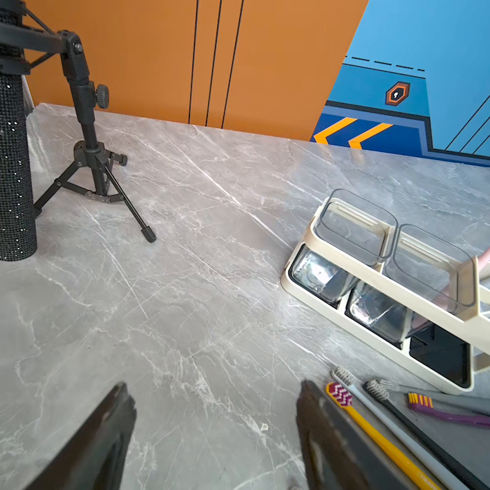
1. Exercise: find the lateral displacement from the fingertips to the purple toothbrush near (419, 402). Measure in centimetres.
21.5 to the right
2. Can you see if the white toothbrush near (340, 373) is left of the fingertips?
no
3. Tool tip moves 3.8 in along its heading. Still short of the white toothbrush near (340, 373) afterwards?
yes
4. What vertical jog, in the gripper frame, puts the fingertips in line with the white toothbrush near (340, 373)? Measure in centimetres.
16.1 down
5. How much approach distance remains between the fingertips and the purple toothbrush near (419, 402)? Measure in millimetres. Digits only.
125
